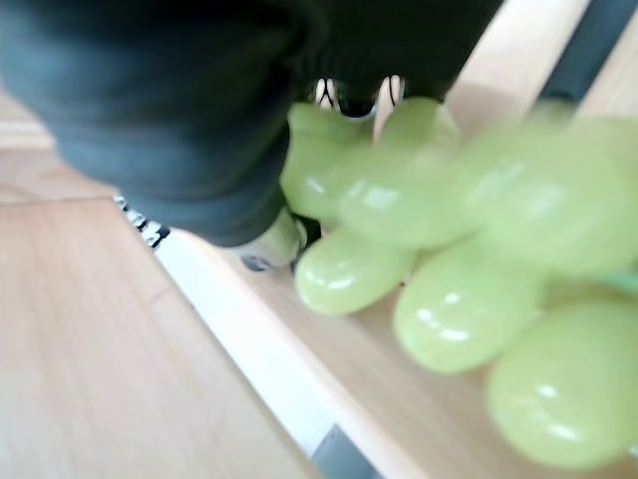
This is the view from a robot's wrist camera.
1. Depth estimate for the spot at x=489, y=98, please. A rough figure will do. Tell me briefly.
105 mm or so.
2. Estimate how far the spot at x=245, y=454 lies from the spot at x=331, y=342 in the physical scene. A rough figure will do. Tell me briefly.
Around 43 mm, point to point.
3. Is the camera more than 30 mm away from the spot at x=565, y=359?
Yes
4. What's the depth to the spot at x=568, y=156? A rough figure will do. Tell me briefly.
That's 65 mm.
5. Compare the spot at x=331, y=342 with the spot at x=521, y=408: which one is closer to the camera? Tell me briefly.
The closer one is the spot at x=521, y=408.
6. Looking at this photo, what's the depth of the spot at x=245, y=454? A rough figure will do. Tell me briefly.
It's 95 mm away.
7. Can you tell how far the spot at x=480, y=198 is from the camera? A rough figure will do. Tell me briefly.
75 mm, roughly.
